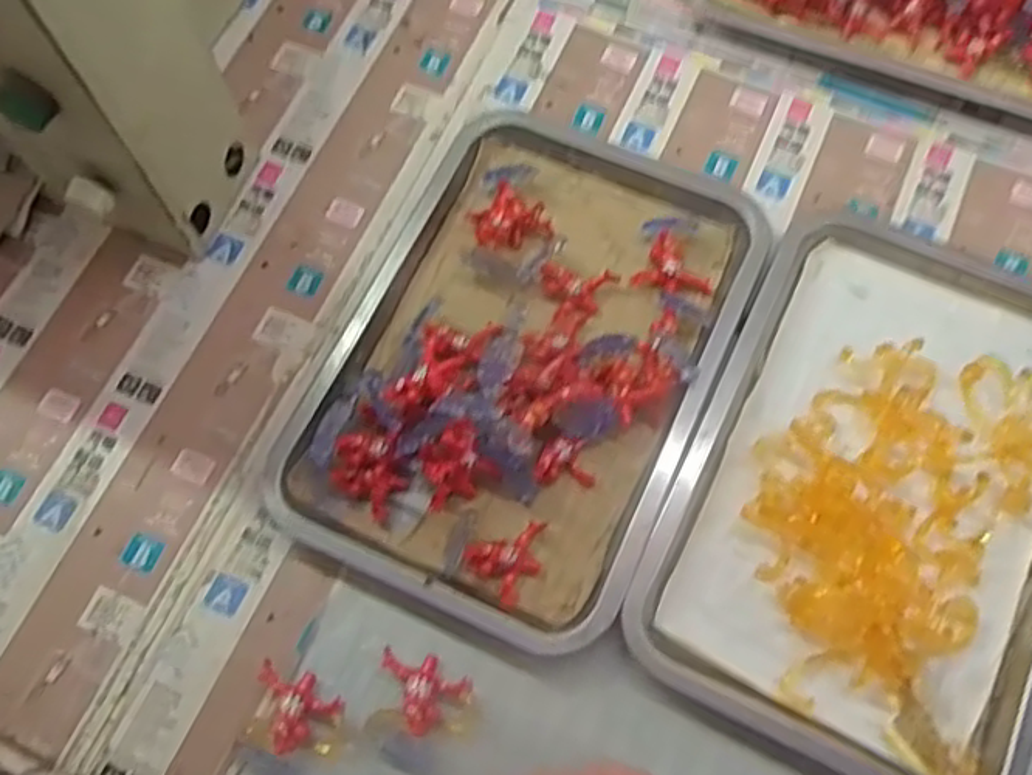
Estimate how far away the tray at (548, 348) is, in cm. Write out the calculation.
Endpoints: (611, 143), (417, 600)
Real span ~ 29.5 cm
Apparent span = sqrt((611 - 417)**2 + (600 - 143)**2) = 496 px
Focal length ~ 870 px
Distance = focal length * real span / apparent span = 870 * 29.5 / 496 = 51.7 cm
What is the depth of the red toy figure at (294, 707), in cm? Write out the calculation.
Endpoints: (270, 659), (270, 752)
Real span ~ 4.9 cm
Apparent span = 752 - 659 = 93 px
Distance = focal length * real span / apparent span = 870 * 4.9 / 93 = 45.8 cm
